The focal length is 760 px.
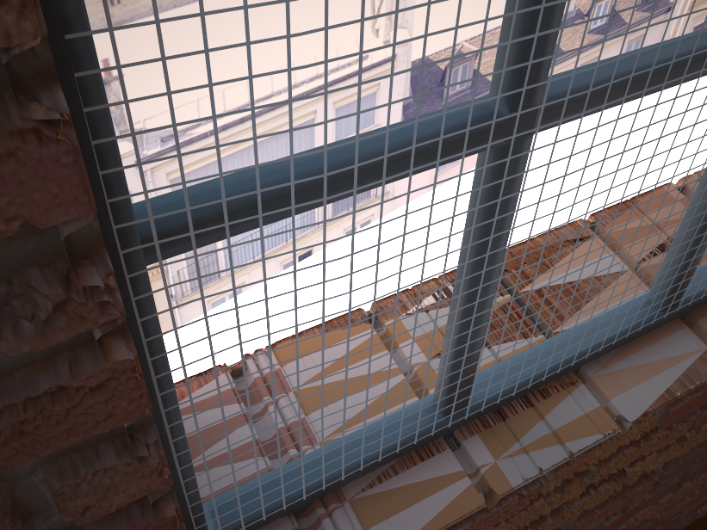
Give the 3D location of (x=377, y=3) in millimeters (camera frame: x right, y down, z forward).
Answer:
(170, -1865, 5217)

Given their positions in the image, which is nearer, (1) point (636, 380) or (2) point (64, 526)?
(2) point (64, 526)

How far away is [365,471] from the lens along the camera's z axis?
0.79 metres

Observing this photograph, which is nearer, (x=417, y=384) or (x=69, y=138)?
(x=69, y=138)

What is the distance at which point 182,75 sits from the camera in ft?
15.1

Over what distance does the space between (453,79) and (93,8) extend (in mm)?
3321

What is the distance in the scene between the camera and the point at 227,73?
4.81 metres

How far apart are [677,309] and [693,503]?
699mm

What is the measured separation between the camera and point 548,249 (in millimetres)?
997

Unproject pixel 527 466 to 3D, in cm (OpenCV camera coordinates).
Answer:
(18, 20, 80)

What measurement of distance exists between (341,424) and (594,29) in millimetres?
7384

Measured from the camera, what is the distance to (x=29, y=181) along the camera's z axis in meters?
0.27

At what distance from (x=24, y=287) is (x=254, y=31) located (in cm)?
467

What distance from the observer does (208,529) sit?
0.73m

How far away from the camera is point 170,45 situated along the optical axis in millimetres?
4399

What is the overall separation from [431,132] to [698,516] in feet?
4.26

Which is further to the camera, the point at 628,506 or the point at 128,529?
the point at 628,506

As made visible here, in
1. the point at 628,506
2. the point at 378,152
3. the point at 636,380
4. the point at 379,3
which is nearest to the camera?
the point at 378,152

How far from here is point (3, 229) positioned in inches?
10.9

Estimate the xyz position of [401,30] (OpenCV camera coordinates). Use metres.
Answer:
(0.36, -1.77, 5.57)

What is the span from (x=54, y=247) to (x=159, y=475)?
0.60 ft

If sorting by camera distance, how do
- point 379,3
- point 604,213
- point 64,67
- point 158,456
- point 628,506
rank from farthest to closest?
point 379,3
point 628,506
point 604,213
point 158,456
point 64,67

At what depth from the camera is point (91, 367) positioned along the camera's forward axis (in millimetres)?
357
